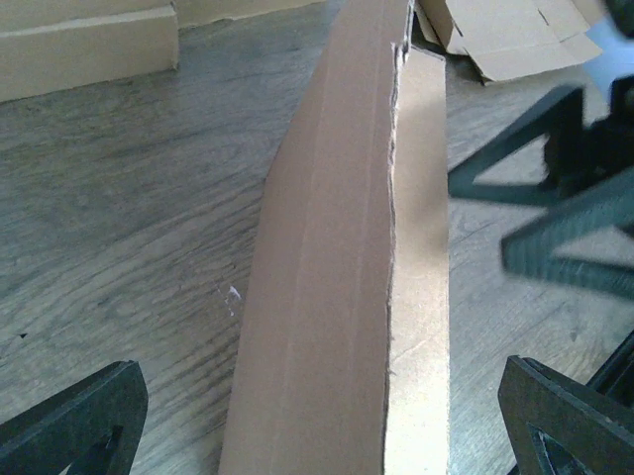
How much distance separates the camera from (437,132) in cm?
18.6

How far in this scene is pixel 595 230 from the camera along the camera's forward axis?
0.428ft

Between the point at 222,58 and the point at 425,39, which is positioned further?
the point at 425,39

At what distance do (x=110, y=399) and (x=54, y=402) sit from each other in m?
0.01

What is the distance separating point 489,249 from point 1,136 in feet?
1.47

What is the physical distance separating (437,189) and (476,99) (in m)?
0.36

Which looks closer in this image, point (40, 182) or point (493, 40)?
point (40, 182)

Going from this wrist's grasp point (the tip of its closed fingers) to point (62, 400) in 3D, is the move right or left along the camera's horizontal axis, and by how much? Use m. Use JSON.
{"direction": "left", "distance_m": 0.049}

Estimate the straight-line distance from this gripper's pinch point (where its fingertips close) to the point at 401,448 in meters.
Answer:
0.06

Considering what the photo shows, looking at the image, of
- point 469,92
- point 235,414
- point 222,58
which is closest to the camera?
point 235,414

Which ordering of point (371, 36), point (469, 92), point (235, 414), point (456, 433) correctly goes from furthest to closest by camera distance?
point (469, 92) > point (456, 433) > point (235, 414) > point (371, 36)

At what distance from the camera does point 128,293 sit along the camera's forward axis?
0.29 meters

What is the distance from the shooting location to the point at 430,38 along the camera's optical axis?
1.472ft

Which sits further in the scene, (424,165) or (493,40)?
(493,40)

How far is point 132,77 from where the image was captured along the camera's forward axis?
1.102ft

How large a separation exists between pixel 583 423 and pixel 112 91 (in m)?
0.38

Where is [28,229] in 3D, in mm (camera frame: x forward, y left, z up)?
(276, 211, 9)

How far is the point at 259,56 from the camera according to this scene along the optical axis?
38.7 centimetres

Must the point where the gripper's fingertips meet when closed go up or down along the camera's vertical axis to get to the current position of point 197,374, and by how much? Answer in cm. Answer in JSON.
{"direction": "down", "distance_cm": 6.4}

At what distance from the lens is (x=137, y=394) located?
0.303 feet

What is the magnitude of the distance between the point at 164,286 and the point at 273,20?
11.77 inches

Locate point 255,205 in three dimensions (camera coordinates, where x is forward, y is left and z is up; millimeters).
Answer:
(339, 57, 31)

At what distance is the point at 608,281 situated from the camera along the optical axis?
13.6cm

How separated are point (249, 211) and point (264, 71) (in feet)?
0.49

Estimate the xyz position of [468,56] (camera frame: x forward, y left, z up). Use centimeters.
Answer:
(49.0, -18.7, 23.5)

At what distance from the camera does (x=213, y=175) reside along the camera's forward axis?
13.18 inches

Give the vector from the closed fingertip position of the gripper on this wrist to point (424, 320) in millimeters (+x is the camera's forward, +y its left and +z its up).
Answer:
(60, -41, 3)
